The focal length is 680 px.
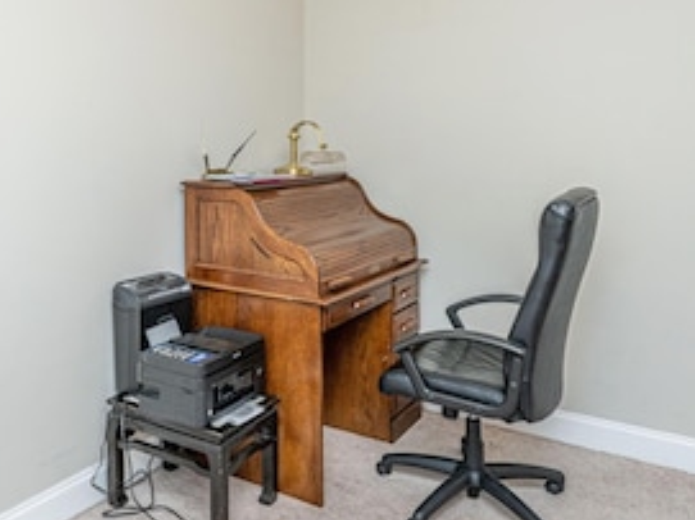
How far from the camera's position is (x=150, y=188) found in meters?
2.60

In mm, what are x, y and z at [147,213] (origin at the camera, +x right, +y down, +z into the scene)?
(-793, -189, 2598)

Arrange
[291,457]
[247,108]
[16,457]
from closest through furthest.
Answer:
[16,457] < [291,457] < [247,108]

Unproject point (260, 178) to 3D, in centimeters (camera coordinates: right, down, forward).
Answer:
(-38, -36, 283)

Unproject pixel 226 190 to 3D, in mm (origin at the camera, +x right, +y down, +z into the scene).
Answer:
(-481, -280, 2608)

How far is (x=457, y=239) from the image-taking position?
3299 millimetres

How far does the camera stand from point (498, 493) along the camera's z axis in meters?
2.50

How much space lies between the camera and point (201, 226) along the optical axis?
2713mm

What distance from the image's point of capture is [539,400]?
7.66 feet

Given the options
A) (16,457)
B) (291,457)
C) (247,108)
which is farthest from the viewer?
(247,108)

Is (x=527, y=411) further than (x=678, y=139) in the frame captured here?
No

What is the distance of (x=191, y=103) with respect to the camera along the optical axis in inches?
109

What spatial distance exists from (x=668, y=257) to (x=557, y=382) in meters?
0.84

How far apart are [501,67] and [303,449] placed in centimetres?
185

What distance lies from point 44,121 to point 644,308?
2.44 metres

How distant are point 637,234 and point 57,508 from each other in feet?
7.97

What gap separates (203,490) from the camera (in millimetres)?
2613

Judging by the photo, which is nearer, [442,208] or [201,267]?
[201,267]

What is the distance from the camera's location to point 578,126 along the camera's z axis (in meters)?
2.97

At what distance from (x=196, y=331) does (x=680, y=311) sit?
192 centimetres

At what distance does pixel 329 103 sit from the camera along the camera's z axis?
11.5 feet

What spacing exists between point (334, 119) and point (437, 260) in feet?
2.93

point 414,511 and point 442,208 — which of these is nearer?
point 414,511
